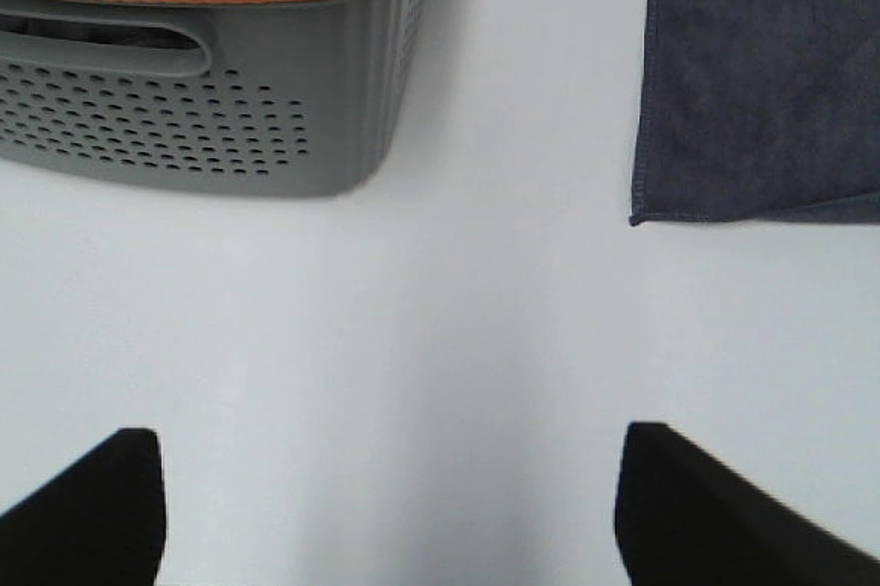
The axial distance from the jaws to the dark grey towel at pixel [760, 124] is 31 cm.
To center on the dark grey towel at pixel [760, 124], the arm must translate right.
